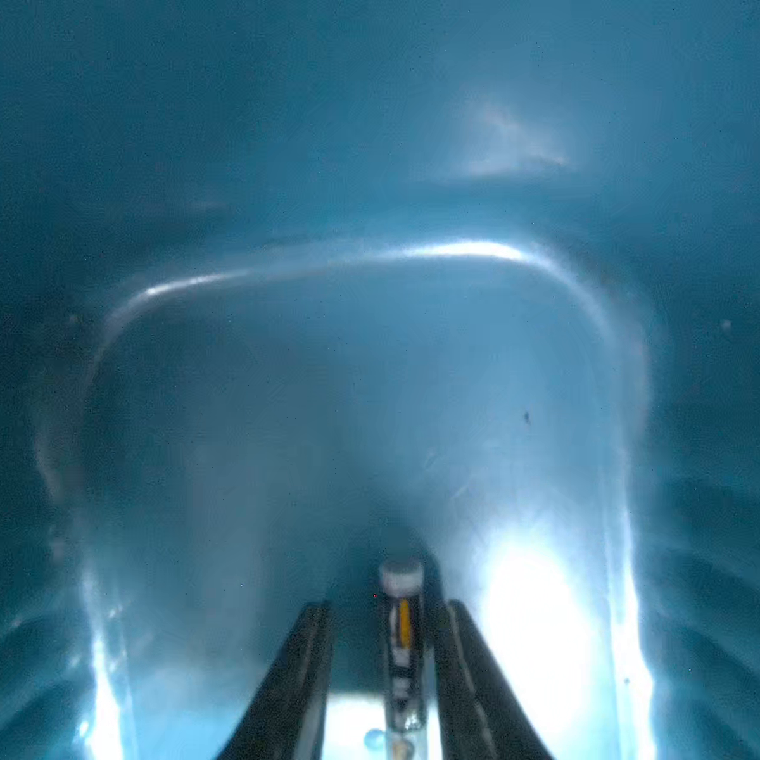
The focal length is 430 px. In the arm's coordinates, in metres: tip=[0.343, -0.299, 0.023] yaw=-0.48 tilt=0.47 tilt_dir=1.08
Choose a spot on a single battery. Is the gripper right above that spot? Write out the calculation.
Single battery: pixel (403, 631)
Where the gripper would land: (394, 621)
Gap right in the picture: about 0.002 m
Gap up in the picture: about -0.002 m
Picture right, in the arm's axes = (cos(yaw), sin(yaw)) = (cos(-0.48), sin(-0.48)) = (0.887, -0.462)
Picture up, in the arm's axes = (-sin(yaw), cos(yaw)) = (0.462, 0.887)
Move = gap right * picture right + gap up * picture up = 0.002 * (0.887, -0.462) + (-0.002) * (0.462, 0.887) = (0.001, -0.003) m
Target = tip + move = (0.343, -0.299) + (0.001, -0.003) = (0.344, -0.302) m
Distance to move = sqrt(0.001^2 + (-0.003)^2) = 0.003 m
Lined up (within 0.02 m)? 0.003 < 0.02, so yes
